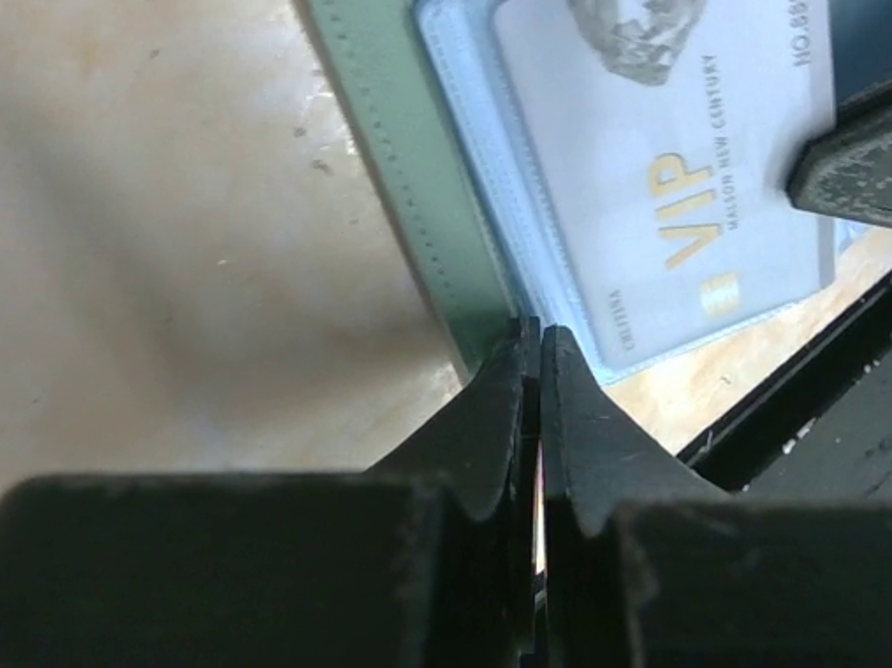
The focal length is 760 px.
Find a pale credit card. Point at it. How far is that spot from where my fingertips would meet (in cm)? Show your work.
Where the fingertips would meet: at (536, 345), depth ≈ 14.9 cm
Pale credit card: at (665, 51), depth ≈ 12.7 cm
Forward = object depth - fingertip depth = 12.7 - 14.9 = -2.2 cm
Right of the fingertips ≈ 2.2 cm
Down from the fingertips ≈ -5.2 cm
Total distance = √(forward² + right² + down²) = √((-2.2)² + 2.2² + (-5.2)²) = 6.1 cm
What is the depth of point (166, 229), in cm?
10.6
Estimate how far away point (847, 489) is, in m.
0.29
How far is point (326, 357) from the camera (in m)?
0.13
